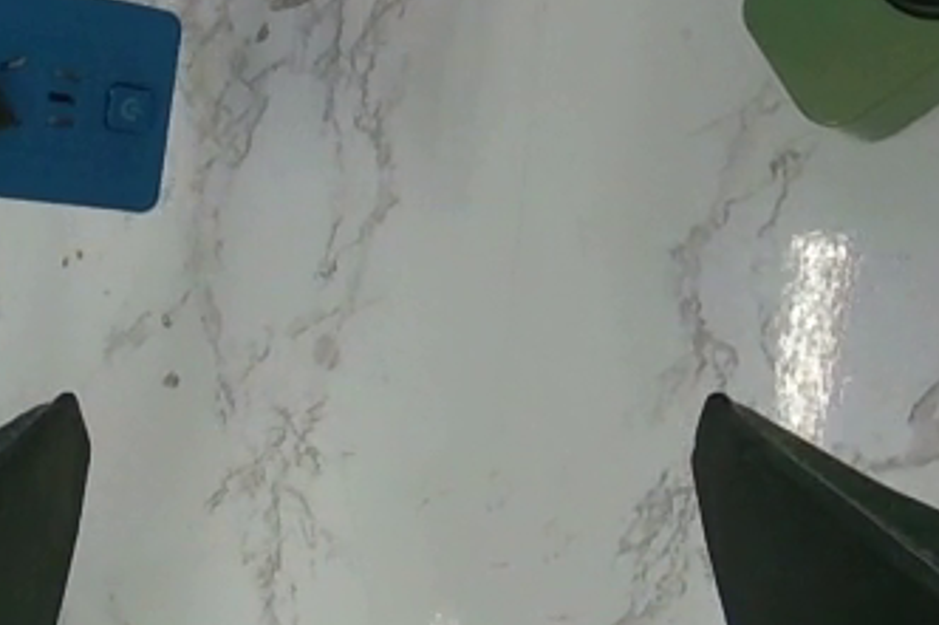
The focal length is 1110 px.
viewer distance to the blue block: 12 inches.
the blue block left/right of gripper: Left.
